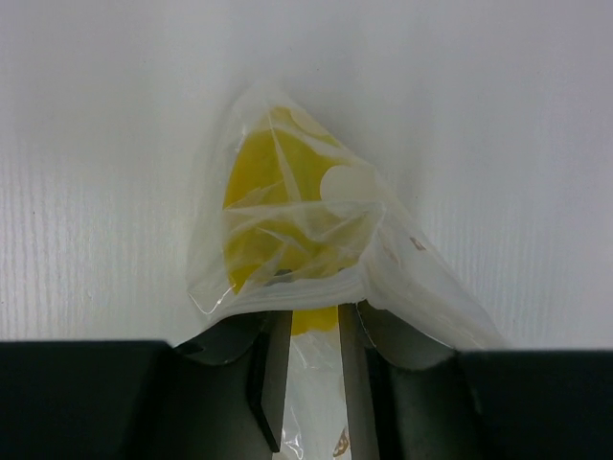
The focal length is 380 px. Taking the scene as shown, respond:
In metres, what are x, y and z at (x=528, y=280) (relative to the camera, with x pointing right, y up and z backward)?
(0.127, -0.029, -0.217)

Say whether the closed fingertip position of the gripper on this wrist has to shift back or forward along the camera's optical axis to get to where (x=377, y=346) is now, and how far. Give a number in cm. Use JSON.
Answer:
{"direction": "back", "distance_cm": 7.4}

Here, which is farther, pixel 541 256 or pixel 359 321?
pixel 541 256

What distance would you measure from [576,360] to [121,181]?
0.18 metres

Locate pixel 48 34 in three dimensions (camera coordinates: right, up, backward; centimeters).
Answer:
(-11.7, 8.7, -16.5)

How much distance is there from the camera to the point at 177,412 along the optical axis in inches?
1.44

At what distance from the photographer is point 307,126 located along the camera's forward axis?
185mm

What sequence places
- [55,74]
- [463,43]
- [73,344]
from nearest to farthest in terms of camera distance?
[73,344] < [55,74] < [463,43]

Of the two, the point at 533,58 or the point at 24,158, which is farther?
the point at 533,58

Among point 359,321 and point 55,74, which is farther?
point 55,74

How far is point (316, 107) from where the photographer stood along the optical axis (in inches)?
7.37

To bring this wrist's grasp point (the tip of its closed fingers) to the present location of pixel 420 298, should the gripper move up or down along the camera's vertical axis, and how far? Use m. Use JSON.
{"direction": "down", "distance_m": 0.021}

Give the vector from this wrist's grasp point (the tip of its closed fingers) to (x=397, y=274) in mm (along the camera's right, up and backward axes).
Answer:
(48, -6, -64)

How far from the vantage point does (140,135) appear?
17.5 centimetres

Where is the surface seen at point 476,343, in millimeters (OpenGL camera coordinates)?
(96, -66, -217)

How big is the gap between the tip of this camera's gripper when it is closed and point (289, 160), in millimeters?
60

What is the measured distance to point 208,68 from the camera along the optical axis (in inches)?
6.97

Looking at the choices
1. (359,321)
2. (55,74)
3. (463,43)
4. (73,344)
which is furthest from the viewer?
(463,43)

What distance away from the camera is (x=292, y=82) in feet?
0.60

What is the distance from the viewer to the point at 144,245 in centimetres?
18.0

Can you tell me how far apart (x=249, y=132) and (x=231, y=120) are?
11 millimetres

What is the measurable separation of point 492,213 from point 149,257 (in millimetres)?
184

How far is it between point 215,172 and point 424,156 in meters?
0.11

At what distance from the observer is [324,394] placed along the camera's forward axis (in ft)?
0.67

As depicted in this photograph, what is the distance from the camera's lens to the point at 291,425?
0.20 metres

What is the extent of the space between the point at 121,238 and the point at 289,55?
0.395ft

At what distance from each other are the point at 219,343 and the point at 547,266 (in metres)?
0.21
